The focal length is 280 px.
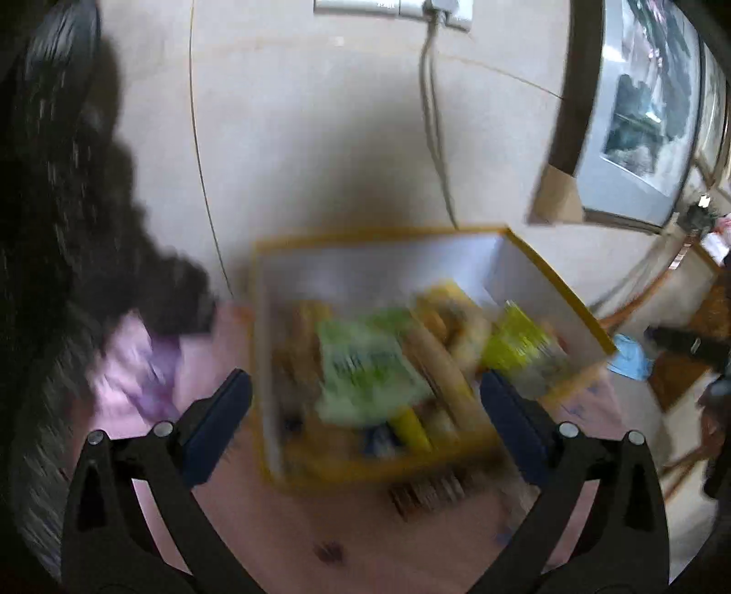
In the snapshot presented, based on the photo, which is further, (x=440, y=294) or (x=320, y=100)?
(x=440, y=294)

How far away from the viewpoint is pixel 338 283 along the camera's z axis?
0.326 metres

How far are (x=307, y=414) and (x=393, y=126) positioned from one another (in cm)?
29.3

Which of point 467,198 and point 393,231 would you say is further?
point 467,198

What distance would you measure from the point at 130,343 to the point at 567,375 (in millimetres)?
536

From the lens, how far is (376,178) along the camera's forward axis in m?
0.307

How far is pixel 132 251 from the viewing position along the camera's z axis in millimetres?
225

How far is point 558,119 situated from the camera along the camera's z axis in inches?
10.60

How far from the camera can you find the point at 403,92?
240 millimetres

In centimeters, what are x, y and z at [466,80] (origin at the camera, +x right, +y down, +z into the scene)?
(11.4, -23.7, 23.4)

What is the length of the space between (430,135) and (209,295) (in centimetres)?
34.1

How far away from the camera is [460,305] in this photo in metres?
0.324

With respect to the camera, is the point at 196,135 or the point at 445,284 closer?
the point at 196,135

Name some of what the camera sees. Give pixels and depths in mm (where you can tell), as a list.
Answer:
- pink flowered cloth (319, 526): 178 mm
- yellow-green packet (521, 343): 246 mm
- green packet (365, 370)
- long tan pack (438, 364): 241 mm
- yellow box (561, 292): 256 mm

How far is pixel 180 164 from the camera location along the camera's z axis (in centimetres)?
24.0

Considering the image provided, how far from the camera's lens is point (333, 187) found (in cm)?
30.5

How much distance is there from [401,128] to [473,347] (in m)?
0.244

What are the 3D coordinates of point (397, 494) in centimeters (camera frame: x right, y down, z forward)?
(2.8, 17.6, 19.7)
